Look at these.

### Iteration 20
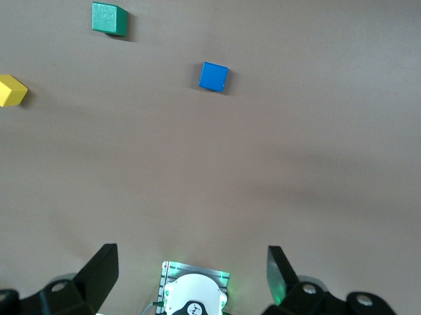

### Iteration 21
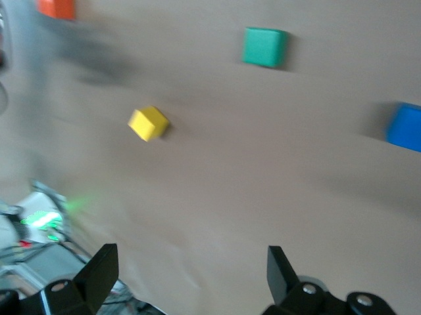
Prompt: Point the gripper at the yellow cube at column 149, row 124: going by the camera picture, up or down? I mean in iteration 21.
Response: up

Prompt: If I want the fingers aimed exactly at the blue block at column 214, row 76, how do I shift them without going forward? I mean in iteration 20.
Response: 19 mm to the right, 183 mm up

